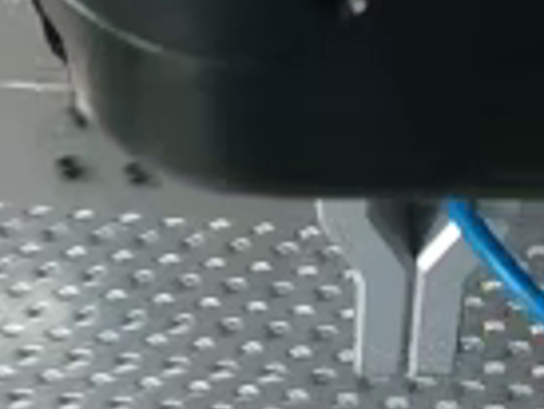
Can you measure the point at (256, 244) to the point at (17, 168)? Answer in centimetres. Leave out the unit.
11.5
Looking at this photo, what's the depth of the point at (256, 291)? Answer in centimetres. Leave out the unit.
51.0
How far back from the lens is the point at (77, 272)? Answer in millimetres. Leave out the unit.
517
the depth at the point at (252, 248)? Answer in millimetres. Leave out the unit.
524
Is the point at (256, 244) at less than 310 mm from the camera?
No
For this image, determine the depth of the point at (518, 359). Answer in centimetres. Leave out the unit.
49.1
